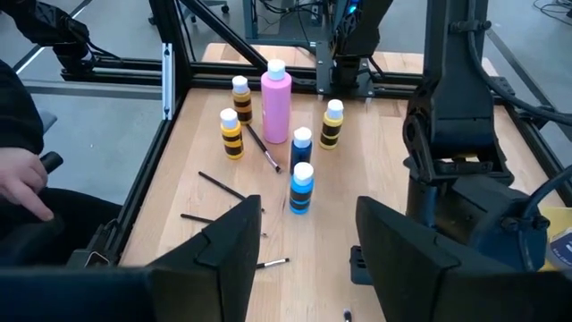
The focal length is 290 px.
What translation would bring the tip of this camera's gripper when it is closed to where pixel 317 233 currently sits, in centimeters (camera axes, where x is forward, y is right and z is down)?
(34.3, 4.1, 9.8)

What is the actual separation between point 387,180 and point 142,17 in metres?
2.786

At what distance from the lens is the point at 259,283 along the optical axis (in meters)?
0.404

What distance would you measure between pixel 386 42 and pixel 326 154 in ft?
7.264

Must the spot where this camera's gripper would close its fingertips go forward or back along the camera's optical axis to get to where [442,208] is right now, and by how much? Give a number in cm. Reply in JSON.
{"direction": "forward", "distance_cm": 17.3}

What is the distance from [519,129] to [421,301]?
0.712 m

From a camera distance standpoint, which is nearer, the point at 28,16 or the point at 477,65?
the point at 477,65

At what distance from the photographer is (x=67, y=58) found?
62.4cm

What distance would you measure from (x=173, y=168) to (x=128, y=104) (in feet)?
5.202

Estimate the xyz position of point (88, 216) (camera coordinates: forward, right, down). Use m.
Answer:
(0.469, -0.319, 0.093)

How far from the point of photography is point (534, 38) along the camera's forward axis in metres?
2.484

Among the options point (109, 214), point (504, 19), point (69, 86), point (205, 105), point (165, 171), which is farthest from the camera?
point (504, 19)

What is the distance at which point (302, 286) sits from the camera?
402 mm

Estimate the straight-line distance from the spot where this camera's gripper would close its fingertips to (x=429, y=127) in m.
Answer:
0.229

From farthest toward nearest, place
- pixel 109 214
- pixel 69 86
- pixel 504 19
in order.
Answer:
pixel 504 19, pixel 69 86, pixel 109 214

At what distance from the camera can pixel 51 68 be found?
2068 millimetres

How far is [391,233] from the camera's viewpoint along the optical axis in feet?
0.254

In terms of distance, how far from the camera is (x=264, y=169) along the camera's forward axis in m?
0.526

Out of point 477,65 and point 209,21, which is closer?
point 477,65

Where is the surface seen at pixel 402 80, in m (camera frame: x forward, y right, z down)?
(0.673, 0.275, -0.181)

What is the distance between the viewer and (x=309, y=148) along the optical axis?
0.464m

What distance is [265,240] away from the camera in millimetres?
444

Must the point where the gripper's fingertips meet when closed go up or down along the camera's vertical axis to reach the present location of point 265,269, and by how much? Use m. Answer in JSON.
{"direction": "down", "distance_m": 0.141}

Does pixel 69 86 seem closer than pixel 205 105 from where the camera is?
No

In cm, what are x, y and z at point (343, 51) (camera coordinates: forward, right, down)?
(55.3, 11.3, -20.5)

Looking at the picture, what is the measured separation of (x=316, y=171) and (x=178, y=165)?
9.93 inches

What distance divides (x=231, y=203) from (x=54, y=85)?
7.090 ft
